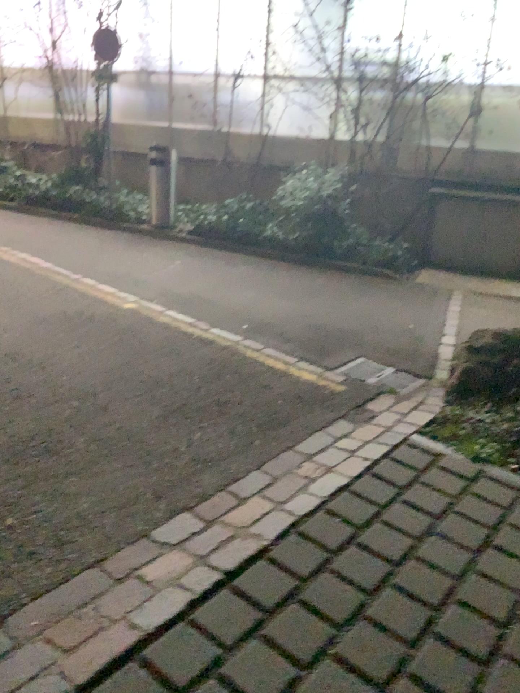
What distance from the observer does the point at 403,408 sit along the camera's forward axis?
11.4 feet

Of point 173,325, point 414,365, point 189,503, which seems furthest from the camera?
point 173,325

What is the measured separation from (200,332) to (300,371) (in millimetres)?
901

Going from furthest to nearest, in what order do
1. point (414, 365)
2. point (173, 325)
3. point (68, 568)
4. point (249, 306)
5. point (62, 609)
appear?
point (249, 306)
point (173, 325)
point (414, 365)
point (68, 568)
point (62, 609)

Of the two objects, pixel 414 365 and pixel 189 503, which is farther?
pixel 414 365

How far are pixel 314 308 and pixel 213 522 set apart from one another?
2.89m

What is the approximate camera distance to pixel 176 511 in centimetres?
234

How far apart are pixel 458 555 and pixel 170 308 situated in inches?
125

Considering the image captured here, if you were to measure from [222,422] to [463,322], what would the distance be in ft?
8.96

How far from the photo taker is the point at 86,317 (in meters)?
4.52

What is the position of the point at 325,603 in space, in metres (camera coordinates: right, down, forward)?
(0.22, 0.87, 1.90)

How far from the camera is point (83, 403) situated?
313 centimetres

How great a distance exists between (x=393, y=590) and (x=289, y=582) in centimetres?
36

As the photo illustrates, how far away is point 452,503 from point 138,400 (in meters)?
1.71

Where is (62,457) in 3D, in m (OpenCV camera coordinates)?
(-0.90, 0.54, 2.64)

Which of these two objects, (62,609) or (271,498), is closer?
(62,609)

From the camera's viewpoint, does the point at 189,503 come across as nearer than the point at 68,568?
No

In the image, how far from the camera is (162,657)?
5.39 ft

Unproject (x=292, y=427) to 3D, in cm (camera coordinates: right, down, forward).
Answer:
(18, 48, 312)

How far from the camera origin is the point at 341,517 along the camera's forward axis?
2.37 meters

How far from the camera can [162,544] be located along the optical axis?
7.00 ft

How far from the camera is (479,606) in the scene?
1979 mm

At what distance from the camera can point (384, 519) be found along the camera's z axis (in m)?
2.38
